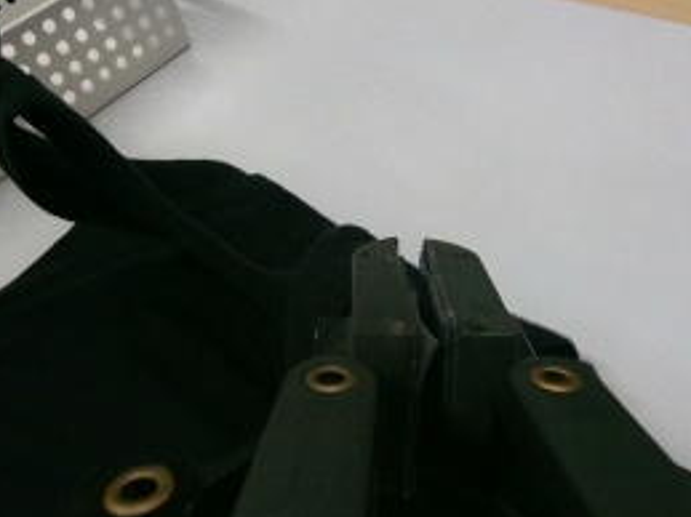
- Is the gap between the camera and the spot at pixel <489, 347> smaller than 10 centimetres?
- Yes
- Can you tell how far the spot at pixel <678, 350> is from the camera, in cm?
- 23.7 centimetres
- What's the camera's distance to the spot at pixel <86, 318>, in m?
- 0.307 metres
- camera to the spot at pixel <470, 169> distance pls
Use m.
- 0.319 metres
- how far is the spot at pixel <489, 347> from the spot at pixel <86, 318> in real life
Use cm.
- 27.8 centimetres
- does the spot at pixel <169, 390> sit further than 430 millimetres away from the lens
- No
